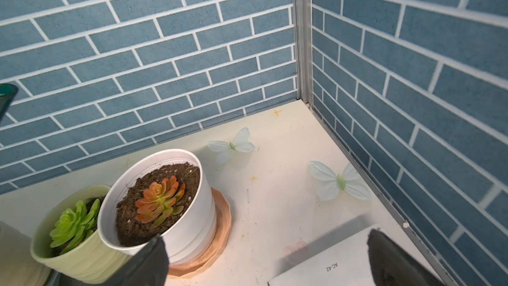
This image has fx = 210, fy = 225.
how far ahead of the gripper tips is the terracotta saucer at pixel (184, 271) along its axis
The terracotta saucer is 11.3 centimetres ahead.
How do I reposition the tool tip sideways and up or down so it's aimed at the terracotta saucer?
Move 11.3 centimetres left and 22.0 centimetres down to align with the terracotta saucer.
What's the distance from the claw tips to the succulent at pixel (160, 195)?
Something like 22.1 centimetres.
What lateral correction lines the TCP up with the white pot at pixel (189, 236)?
Probably 9.1 centimetres left.
How far does the white pot at pixel (189, 236) lie from the point of view of this shot?
The white pot at pixel (189, 236) sits about 25.2 centimetres away.
